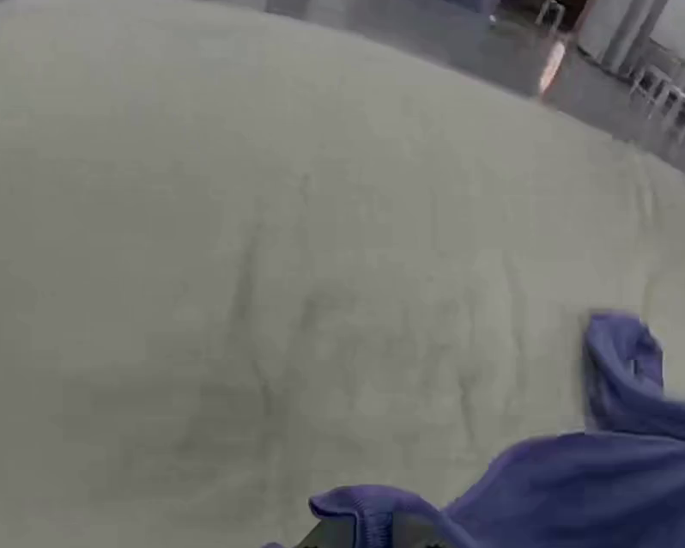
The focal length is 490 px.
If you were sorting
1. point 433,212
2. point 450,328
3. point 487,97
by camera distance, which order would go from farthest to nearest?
point 487,97 > point 433,212 > point 450,328

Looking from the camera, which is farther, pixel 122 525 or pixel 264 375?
pixel 264 375

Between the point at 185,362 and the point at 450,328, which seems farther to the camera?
the point at 450,328

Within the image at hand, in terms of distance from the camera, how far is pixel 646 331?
0.540 metres

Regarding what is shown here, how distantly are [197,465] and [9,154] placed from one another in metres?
0.453

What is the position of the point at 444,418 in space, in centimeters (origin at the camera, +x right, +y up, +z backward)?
(8.7, -12.3, -39.9)

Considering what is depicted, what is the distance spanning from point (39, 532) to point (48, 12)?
3.555 ft

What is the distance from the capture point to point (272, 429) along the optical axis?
352mm

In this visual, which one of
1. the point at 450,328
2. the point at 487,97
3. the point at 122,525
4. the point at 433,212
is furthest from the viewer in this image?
the point at 487,97

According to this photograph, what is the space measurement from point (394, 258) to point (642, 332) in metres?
0.329

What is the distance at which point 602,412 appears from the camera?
0.446m

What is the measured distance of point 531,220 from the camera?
2.285 feet

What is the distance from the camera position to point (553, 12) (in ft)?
20.719

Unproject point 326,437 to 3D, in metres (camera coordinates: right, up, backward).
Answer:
(-0.013, -0.125, -0.359)

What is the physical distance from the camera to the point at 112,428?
12.43 inches

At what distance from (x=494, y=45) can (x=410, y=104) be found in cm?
408.9

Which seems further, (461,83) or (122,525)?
(461,83)

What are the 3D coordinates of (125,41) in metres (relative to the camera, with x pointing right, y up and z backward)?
(-0.412, 0.444, -0.810)

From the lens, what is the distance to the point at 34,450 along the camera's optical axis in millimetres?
284

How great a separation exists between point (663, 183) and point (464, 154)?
2.338 ft

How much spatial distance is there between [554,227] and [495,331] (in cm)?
29.9

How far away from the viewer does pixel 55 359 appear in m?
0.340

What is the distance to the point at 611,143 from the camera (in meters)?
1.188
